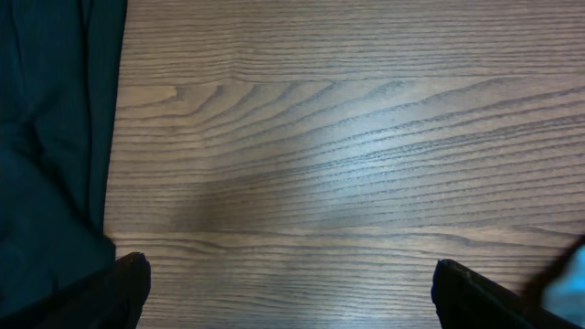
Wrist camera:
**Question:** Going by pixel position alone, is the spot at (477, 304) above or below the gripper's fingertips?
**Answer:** Below.

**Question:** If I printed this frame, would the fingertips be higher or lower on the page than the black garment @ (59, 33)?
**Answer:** Lower.

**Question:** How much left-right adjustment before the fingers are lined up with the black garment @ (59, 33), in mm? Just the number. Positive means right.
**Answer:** -190

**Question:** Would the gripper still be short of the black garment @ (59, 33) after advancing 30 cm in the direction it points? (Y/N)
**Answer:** N.

